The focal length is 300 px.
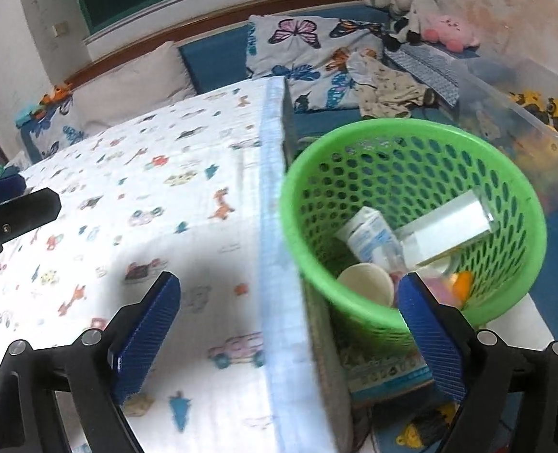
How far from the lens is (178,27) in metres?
1.278

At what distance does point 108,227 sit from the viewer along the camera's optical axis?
13.58 inches

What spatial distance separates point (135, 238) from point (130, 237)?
10mm

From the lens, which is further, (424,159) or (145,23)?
(145,23)

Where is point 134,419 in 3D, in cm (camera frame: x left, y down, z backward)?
(11.2, 15.4, -17.5)

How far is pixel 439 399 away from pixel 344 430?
10.95 inches

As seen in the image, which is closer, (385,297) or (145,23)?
(385,297)

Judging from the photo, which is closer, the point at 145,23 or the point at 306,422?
the point at 306,422

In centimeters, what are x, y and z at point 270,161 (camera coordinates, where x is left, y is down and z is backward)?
(1.1, -7.9, -35.4)

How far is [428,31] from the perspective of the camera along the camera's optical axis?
2.733 ft

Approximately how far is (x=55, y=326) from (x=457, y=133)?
52.2cm

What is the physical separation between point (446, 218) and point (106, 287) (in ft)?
1.284

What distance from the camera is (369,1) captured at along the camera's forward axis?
1.014 meters

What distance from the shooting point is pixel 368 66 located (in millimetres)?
971

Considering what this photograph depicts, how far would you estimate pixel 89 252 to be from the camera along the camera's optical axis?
0.319 metres

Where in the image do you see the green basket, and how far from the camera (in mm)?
[522, 192], 232 mm

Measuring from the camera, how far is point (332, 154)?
13.14 inches

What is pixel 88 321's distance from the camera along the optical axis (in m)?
0.247
